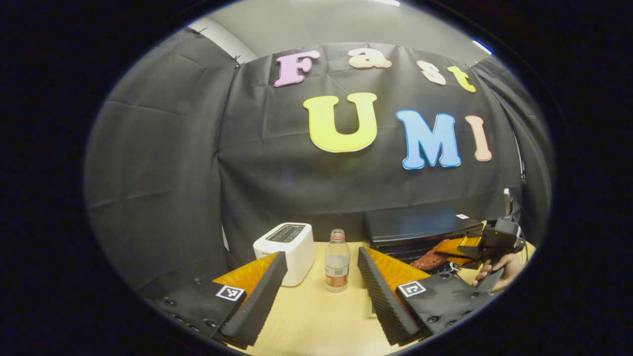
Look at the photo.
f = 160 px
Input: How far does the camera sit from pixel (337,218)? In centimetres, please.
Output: roughly 69.5 centimetres
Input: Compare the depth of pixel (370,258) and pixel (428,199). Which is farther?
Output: pixel (428,199)
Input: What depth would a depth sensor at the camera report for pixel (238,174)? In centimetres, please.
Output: roughly 74.0 centimetres
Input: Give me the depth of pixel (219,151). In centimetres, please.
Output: roughly 73.0 centimetres
